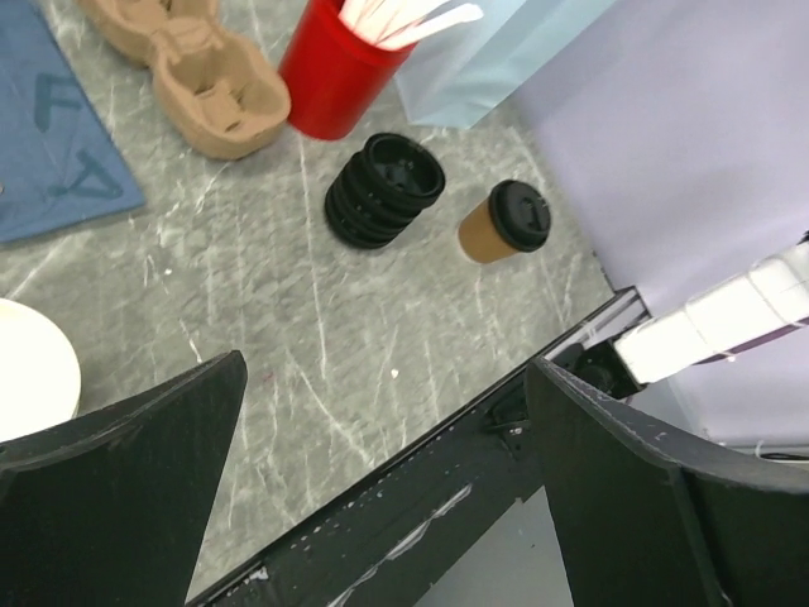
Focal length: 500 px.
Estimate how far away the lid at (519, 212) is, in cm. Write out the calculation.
True size: about 8.4 cm
Endpoints: (500, 183), (541, 245)
Size in the image = sqrt((541 - 500)^2 + (245 - 183)^2) = 74 px
Depth = focal length * true size / size in the image = 500 * 8.4 / 74 = 56.8 cm
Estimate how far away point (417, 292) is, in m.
0.582
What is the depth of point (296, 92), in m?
0.519
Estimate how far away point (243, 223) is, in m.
0.494
